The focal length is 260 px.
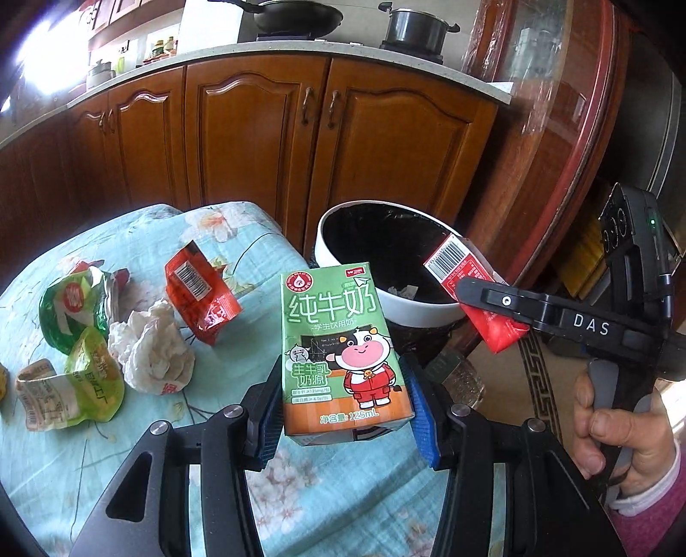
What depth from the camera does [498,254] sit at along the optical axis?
0.667m

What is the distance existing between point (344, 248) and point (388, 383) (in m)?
0.274

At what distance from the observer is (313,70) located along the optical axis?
0.496 meters

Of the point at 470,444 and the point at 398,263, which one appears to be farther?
the point at 398,263

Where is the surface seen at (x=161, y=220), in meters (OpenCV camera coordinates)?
(-0.267, -0.105, 0.309)

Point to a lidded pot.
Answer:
[413,28]

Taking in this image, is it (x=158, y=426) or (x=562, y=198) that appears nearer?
(x=158, y=426)

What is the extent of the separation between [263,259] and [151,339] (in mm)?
156

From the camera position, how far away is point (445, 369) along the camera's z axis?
0.485 metres

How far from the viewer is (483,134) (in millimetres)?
546

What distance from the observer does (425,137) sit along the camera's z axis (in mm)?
593

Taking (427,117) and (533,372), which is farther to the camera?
(533,372)

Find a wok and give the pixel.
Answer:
(296, 16)

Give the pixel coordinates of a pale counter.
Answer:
(221,51)

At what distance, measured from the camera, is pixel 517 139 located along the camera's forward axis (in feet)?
1.726

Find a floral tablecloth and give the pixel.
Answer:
(107, 462)

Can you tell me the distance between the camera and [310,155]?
0.678 metres

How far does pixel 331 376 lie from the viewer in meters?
0.100

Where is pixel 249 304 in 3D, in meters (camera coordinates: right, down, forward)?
(-0.087, 0.011, 0.230)

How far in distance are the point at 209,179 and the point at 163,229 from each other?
1.958 feet

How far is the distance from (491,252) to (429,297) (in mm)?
421
